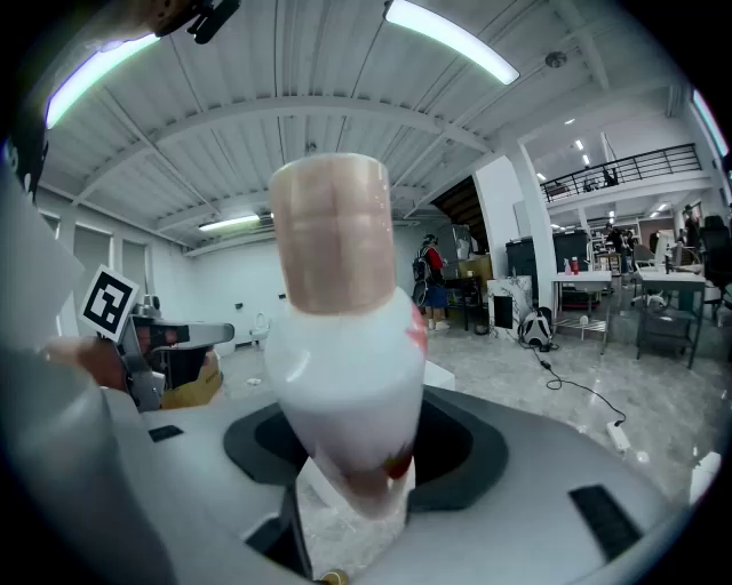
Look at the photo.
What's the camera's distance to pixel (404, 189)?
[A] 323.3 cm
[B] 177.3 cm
A

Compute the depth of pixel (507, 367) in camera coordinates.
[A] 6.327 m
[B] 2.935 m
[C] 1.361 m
C

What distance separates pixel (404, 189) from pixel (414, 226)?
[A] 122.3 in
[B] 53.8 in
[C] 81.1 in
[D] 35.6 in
C

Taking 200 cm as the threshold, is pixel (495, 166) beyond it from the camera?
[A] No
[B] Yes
B

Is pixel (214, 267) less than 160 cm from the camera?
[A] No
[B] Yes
A

